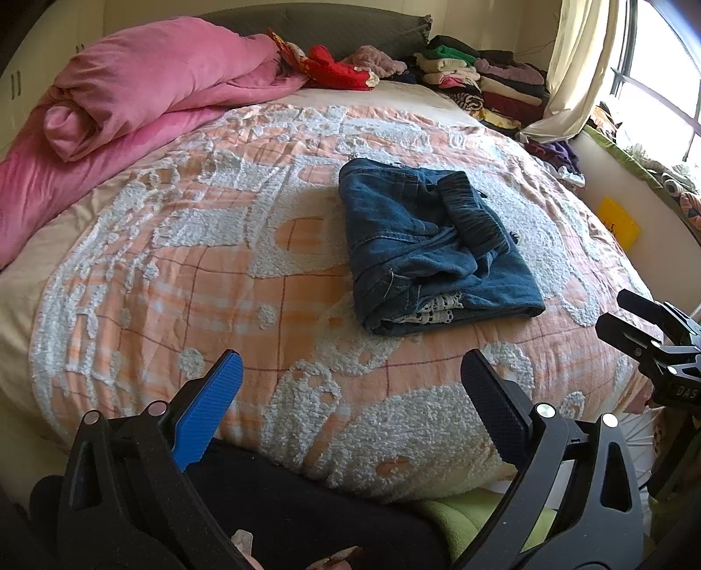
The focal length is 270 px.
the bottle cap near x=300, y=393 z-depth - not found
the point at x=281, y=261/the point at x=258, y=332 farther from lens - the point at x=281, y=261
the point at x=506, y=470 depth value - 174mm
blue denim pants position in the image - x=434, y=246
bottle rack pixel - not in view
